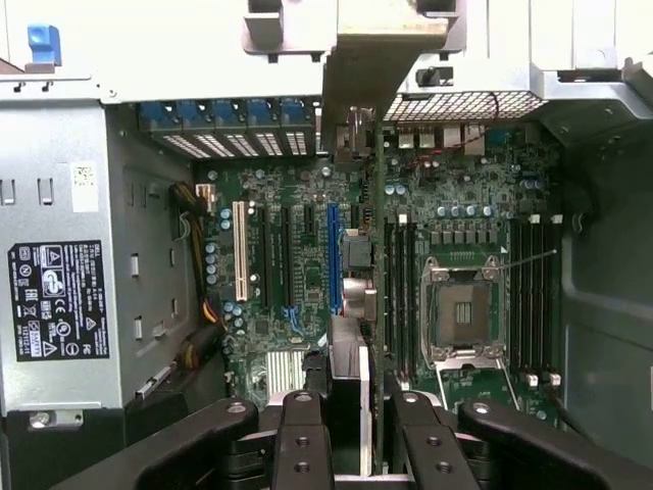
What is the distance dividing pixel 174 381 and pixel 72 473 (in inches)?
2.79

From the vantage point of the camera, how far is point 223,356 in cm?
35.3

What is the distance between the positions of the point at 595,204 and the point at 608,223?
2.1 cm

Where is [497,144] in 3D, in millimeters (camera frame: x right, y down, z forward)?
(153, -94, 355)

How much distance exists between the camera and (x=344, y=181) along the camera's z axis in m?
0.357

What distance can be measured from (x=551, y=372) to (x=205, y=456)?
1.165ft

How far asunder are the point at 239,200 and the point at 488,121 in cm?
21.9

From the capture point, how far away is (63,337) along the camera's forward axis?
21.5 cm

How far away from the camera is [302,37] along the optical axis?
0.366m

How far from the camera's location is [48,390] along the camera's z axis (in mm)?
217

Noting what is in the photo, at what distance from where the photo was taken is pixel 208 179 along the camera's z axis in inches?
13.96

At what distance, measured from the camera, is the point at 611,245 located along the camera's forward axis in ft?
1.005

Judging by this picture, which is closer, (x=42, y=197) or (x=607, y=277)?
(x=42, y=197)

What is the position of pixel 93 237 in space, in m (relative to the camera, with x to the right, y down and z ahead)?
(-0.124, -0.007, 0.213)

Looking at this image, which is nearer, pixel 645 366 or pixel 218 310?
pixel 645 366

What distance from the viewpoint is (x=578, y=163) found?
13.18 inches

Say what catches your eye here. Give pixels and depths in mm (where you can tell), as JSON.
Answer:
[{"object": "processor socket", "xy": [464, 311], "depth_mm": 363}, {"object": "gpu", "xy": [380, 254]}]

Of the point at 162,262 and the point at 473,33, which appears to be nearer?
the point at 162,262
